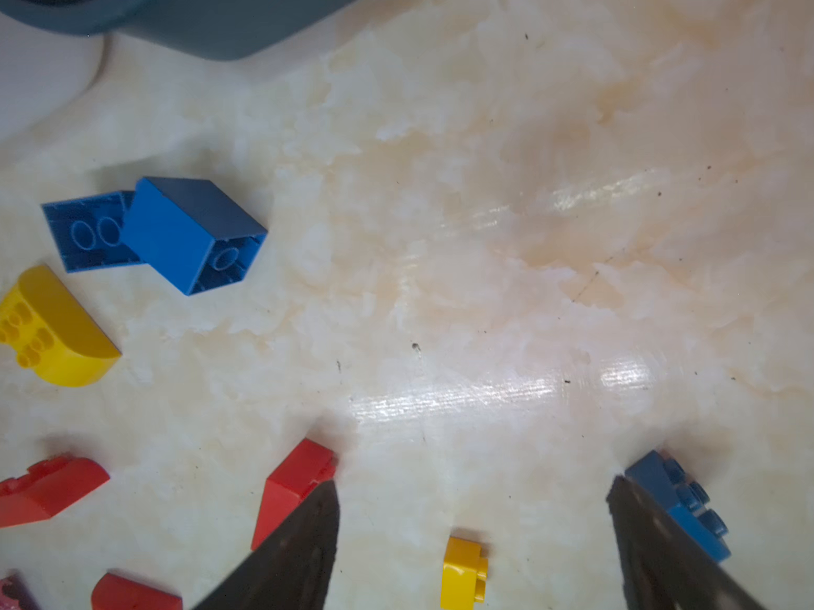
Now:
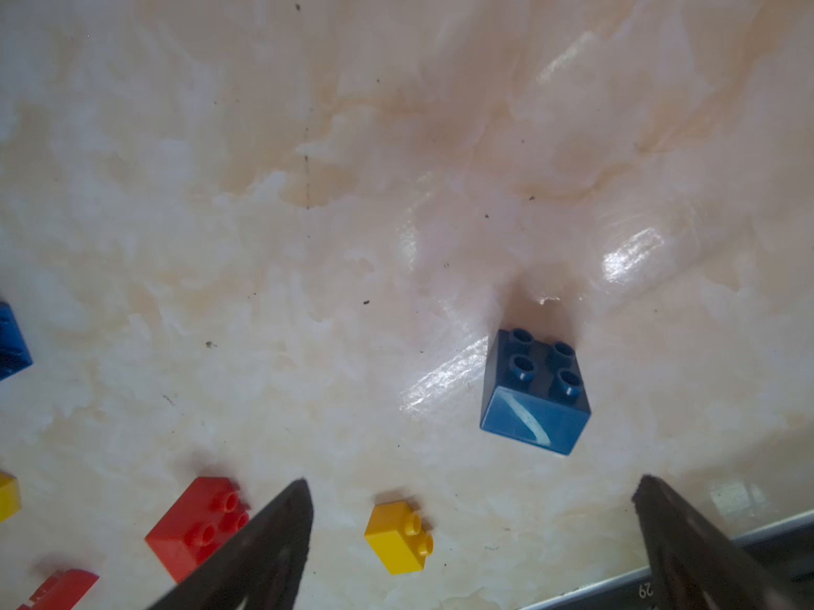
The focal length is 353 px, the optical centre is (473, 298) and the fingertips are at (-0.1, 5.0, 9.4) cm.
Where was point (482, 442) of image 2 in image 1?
[582, 526]
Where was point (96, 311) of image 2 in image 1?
[340, 275]
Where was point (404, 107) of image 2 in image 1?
[686, 282]
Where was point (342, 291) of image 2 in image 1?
[554, 365]
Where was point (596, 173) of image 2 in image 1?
[784, 385]
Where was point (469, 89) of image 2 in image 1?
[735, 296]
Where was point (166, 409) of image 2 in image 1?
[330, 372]
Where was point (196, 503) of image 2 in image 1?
[310, 462]
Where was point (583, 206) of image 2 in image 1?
[764, 401]
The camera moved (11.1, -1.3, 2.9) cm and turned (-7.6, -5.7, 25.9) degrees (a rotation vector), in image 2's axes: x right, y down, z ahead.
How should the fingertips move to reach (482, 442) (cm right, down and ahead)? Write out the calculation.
In image 1: (582, 526)
Lens distortion: small
Corrected for the turn = (582, 526) rotated by (7.6, 5.7, -25.9) degrees = (691, 400)
Parallax in x = 691 - 482 = 209 px
Pixels from centre = 691 - 473 = 218 px
Depth = (focal length × move right - pixels from centre × move ahead) / parallax = (353 × 11.1 - 218 × 2.9) / 209 = (3918.3 - 632.2) / 209 = 3286.1 / 209 = 15.7 cm
Right of the camera ≈ 0.4 cm
Down from the camera ≈ 6.0 cm
Offset = (right, down, depth) - fingertips = (0.4, 6.0, 15.7) - (-0.1, 5.0, 9.4) = (0.5, 1.0, 6.3) cm
Between the fingers? no
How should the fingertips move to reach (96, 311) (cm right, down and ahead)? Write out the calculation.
In image 1: (340, 275)
Lens distortion: small
Corrected for the turn = (340, 275) rotated by (7.6, 5.7, -25.9) degrees = (370, 282)
Parallax in x = 370 - 96 = 274 px
Pixels from centre = 370 - 473 = -103 px
Depth = (focal length × move right - pixels from centre × move ahead) / parallax = (353 × 11.1 - (-103) × 2.9) / 274 = (3918.3 - (-298.7)) / 274 = 4217 / 274 = 15.4 cm
Right of the camera = (x - centre x) × depth / focal length = (96 - 473) × 15.4 / 353 = -16.4 cm
Down from the camera = (y - centre y) × depth / focal length = (311 - 298) × 15.4 / 353 = 0.6 cm
Offset = (right, down, depth) - fingertips = (-16.4, 0.6, 15.4) - (-0.1, 5.0, 9.4) = (-16.3, -4.4, 6.0) cm
Between the fingers? no
